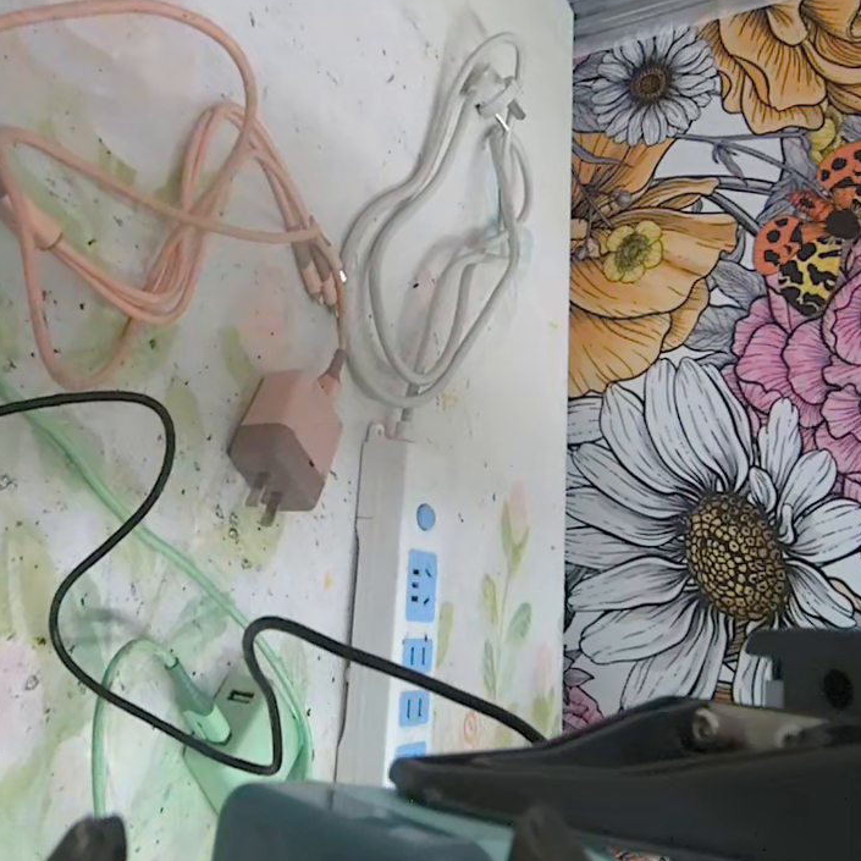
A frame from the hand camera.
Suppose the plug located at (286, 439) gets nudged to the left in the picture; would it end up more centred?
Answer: no
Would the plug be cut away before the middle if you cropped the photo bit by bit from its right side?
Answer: no
